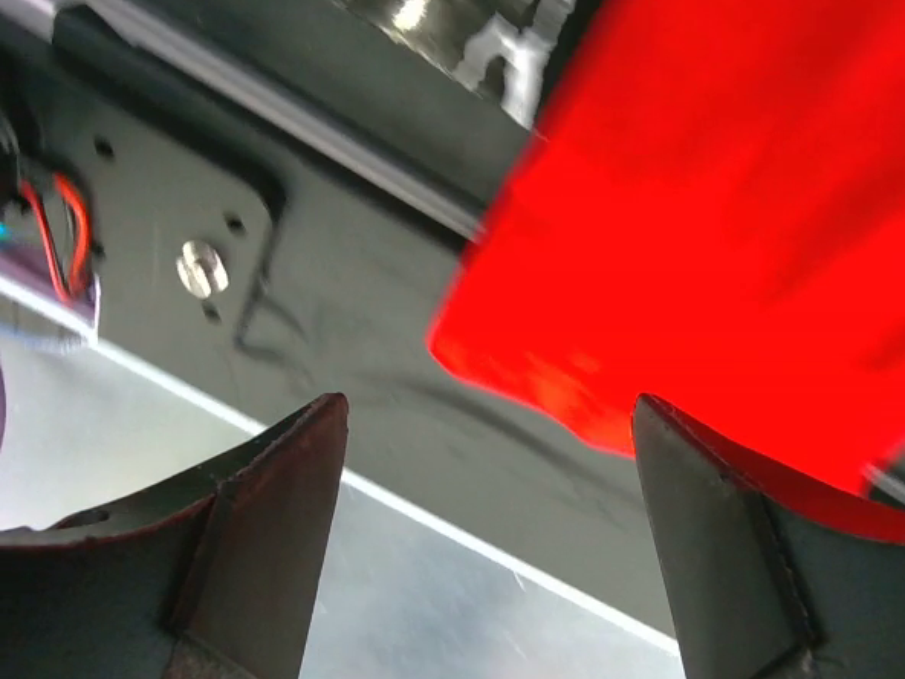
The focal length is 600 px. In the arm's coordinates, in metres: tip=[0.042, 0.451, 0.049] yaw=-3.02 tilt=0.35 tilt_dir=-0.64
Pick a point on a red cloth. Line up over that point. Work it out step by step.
Red cloth: pixel (731, 233)
Where the gripper would land: (520, 326)
Gap right in the picture ≈ 0.052 m
Gap up in the picture ≈ 0.037 m
Picture right, in the arm's axes = (cos(yaw), sin(yaw)) = (cos(-3.02), sin(-3.02)) = (-0.993, -0.121)
Picture up, in the arm's axes = (-sin(yaw), cos(yaw)) = (0.121, -0.993)
Move = gap right × picture right + gap up × picture up = 0.052 × (-0.993, -0.121) + 0.037 × (0.121, -0.993) = (-0.047, -0.043) m
New position = tip + move = (0.042, 0.451) + (-0.047, -0.043) = (-0.005, 0.408) m
Distance to move = √((-0.047)² + (-0.043)²) = 0.064 m
Lined up already (within 0.02 m)? 0.064 ≥ 0.02, so no
